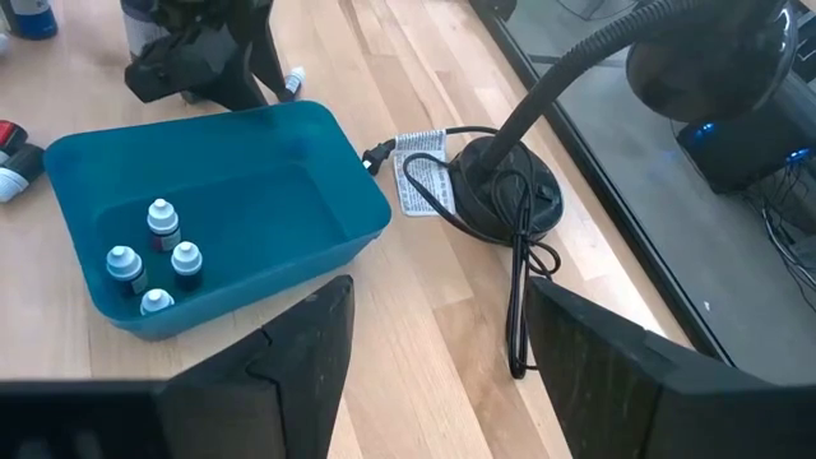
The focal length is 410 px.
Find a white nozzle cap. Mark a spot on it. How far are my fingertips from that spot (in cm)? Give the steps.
Where the fingertips would meet: pixel (447, 300), depth ≈ 10.9 cm
White nozzle cap: pixel (123, 259), depth ≈ 25.3 cm
Forward = object depth − fingertip depth = 25.3 − 10.9 = 14.4 cm
Right of the fingertips ≈ -18.6 cm
Down from the fingertips ≈ 0.0 cm
Distance = √(forward² + right² + down²) = √(14.4² + (-18.6)² + 0.0²) = 23.5 cm
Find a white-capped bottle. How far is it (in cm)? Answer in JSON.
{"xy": [162, 217], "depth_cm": 26.3}
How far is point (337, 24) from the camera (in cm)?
50.5
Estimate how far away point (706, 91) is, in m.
0.353
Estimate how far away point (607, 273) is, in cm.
45.9
